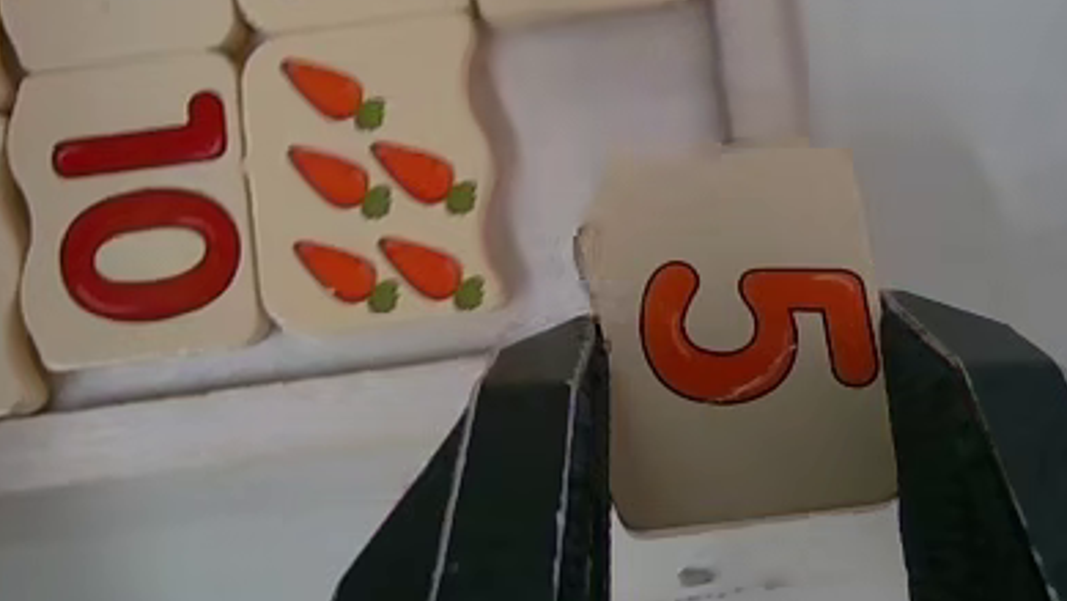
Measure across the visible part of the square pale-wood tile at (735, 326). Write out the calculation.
Physical size: about 3.5 cm
Endpoints: (712, 149), (761, 519)
Size in the image = sqrt((761 - 712)^2 + (519 - 149)^2) = 373 px
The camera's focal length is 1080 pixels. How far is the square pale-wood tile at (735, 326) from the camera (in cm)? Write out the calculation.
Distance from the camera = focal length * physical size / size in the image = 1080 * 3.5 / 373 = 10.1 cm
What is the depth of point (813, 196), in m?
0.102
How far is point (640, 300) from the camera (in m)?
0.099
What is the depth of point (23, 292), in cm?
12.5
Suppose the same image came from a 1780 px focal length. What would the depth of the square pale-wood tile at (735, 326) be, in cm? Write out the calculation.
Distance from the camera = focal length * physical size / size in the image = 1780 * 3.5 / 373 = 16.7 cm
